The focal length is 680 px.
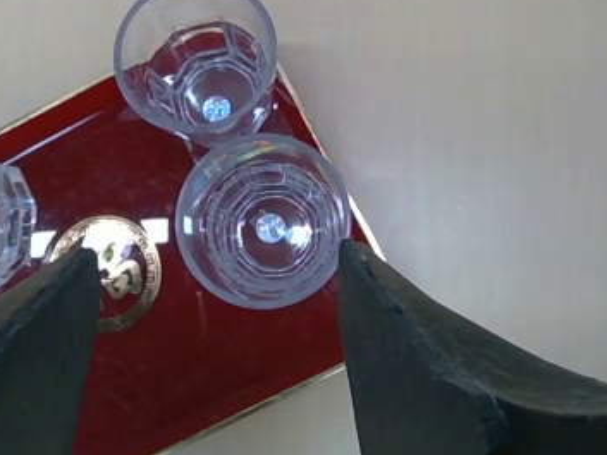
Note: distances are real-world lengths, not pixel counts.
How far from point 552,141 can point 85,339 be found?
0.820 feet

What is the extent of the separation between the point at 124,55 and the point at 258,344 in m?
0.141

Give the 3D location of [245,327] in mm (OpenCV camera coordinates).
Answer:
(-27, 45, 313)

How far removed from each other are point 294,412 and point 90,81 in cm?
18.0

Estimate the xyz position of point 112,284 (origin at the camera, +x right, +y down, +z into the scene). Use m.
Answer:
(-0.090, 0.027, 0.318)

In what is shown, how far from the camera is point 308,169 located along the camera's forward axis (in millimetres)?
294

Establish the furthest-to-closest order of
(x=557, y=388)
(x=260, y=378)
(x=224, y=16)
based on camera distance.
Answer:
(x=260, y=378), (x=224, y=16), (x=557, y=388)

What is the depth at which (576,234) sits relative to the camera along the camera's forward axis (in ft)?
1.033

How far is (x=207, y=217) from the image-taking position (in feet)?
0.893

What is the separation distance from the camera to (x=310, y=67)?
1.069 feet

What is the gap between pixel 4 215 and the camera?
0.762ft

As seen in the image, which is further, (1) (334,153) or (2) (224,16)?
(1) (334,153)

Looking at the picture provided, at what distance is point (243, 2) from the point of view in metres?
0.260

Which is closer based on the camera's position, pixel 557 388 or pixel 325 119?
pixel 557 388

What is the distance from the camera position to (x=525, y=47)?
0.323 meters

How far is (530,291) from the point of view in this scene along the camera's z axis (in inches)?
12.34

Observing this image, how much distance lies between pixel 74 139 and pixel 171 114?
5.8cm

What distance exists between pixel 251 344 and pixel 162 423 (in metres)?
0.054

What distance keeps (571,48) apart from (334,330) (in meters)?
0.171

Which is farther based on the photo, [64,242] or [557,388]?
[64,242]

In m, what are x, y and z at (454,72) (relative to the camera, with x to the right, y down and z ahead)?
(0.071, -0.073, 0.323)

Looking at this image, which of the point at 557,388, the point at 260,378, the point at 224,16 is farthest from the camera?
the point at 260,378

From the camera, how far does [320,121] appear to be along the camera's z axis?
0.323 metres
